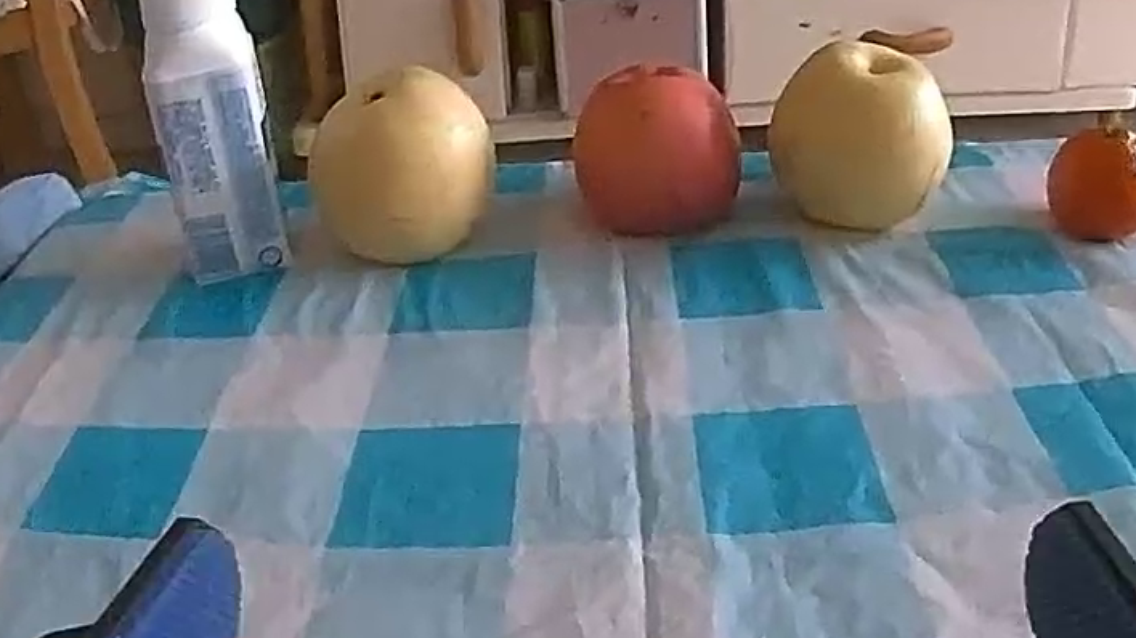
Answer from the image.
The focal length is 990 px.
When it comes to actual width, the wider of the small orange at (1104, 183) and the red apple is the red apple.
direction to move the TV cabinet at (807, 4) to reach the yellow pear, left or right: left
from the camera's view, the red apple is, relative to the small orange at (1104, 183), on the left.
